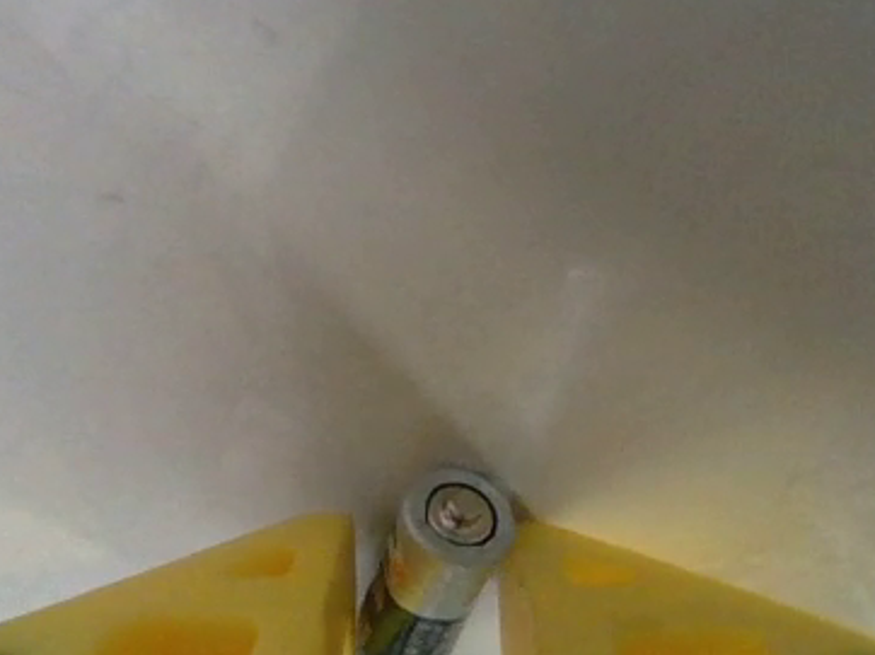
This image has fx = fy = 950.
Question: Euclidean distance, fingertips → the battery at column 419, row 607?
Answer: 0.9 cm

